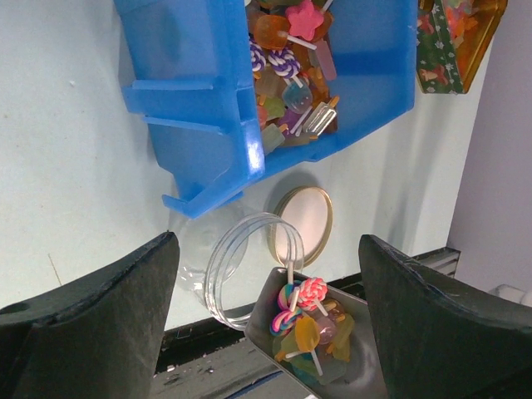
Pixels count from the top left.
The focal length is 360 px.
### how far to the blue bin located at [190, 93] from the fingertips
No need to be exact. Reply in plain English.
Distance from the fingertips to the blue bin located at [190, 93]: 76mm.

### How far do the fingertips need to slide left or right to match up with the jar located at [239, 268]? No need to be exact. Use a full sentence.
The arm's lateral step to align the jaws with the jar located at [239, 268] is 27mm to the left.

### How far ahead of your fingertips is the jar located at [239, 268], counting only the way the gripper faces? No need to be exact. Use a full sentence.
The fingertips would draw level with the jar located at [239, 268] after a forward move of 75mm.

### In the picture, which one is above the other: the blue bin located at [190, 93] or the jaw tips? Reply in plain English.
The blue bin located at [190, 93] appears above the jaw tips in the picture.

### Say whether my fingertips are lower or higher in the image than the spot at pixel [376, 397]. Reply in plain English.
In the image, the fingertips appear higher than the spot at pixel [376, 397].

